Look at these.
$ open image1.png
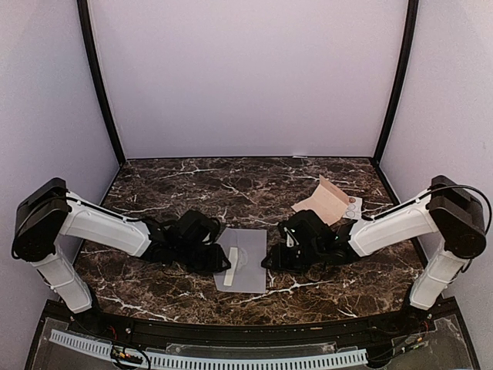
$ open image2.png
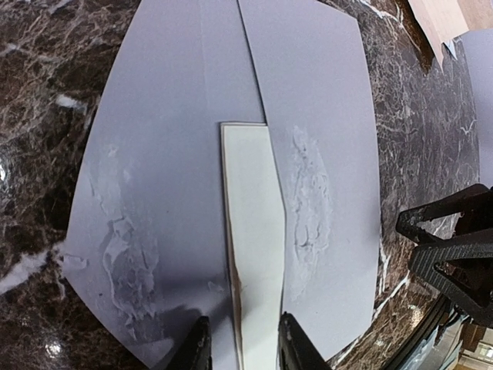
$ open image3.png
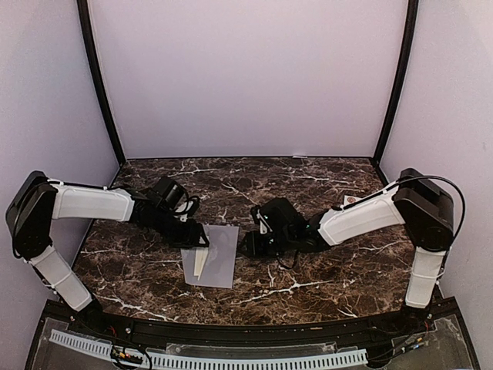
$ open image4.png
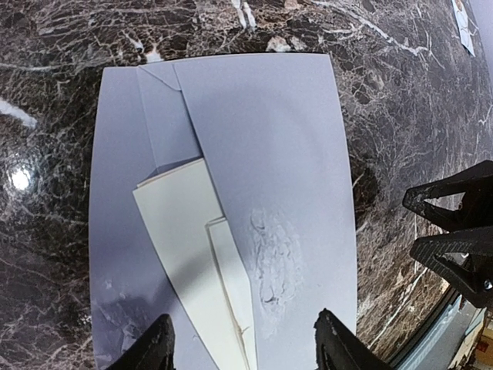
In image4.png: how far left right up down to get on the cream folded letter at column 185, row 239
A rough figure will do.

27 millimetres to the left, 18 millimetres up

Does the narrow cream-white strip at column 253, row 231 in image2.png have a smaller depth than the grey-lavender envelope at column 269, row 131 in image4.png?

yes

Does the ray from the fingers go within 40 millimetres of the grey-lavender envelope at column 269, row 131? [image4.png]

no

